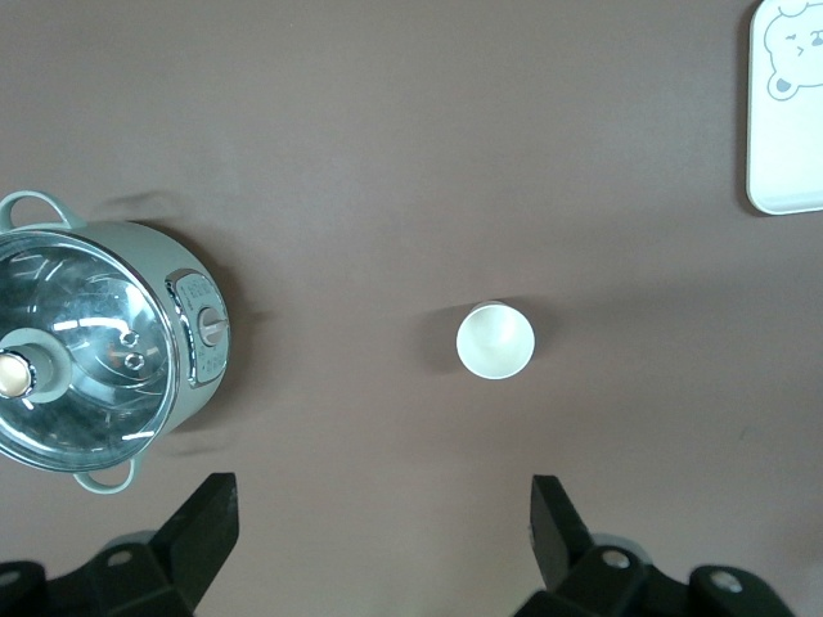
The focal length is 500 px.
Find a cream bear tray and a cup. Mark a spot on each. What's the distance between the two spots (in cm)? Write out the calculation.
Cream bear tray: at (787, 28), depth ~ 50.1 cm
Cup: at (495, 337), depth ~ 54.9 cm
Gap across the image ~ 42.6 cm
Depth gap = 54.9 - 50.1 = 4.8 cm
Straight-line distance = sqrt(gap across the image**2 + depth gap**2) = sqrt(42.6**2 + 4.8**2) = 42.9 cm
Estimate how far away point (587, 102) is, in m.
0.53
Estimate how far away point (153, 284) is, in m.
0.47
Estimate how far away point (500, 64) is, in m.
0.52
